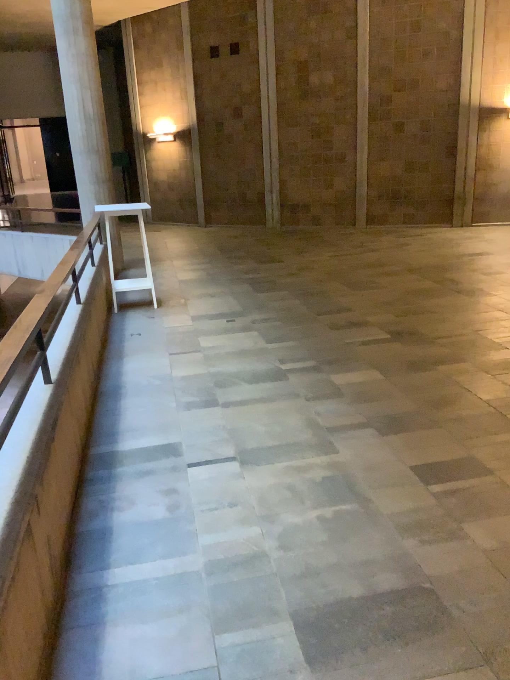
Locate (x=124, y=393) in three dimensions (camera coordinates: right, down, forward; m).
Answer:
(-0.98, 0.46, 4.30)

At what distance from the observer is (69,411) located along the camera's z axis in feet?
10.2

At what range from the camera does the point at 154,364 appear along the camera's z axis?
190 inches

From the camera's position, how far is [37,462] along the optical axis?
2426 mm

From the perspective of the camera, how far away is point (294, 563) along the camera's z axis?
2.47m

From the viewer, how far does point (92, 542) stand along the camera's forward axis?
265cm

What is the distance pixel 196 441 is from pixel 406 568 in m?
1.57

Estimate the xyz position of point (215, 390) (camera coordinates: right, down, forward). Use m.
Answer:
(-0.29, 0.44, 4.27)

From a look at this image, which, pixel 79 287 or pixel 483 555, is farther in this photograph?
pixel 79 287

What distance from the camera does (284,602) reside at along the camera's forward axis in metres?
2.25

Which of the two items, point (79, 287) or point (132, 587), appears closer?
point (132, 587)

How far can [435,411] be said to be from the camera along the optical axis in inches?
148

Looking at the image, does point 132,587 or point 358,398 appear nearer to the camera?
point 132,587

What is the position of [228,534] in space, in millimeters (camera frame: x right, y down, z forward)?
(-120, 954, 2680)

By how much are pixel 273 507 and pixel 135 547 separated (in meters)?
0.70

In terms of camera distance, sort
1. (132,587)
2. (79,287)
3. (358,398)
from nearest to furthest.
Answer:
(132,587) < (358,398) < (79,287)

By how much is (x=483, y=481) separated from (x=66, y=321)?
287 centimetres

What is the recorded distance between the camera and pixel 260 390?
4.22 meters

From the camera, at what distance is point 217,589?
2.34 meters

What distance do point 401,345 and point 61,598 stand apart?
350cm

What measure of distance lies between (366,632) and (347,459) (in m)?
1.22

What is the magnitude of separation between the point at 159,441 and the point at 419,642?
1997mm

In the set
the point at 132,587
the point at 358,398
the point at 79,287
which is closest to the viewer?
the point at 132,587
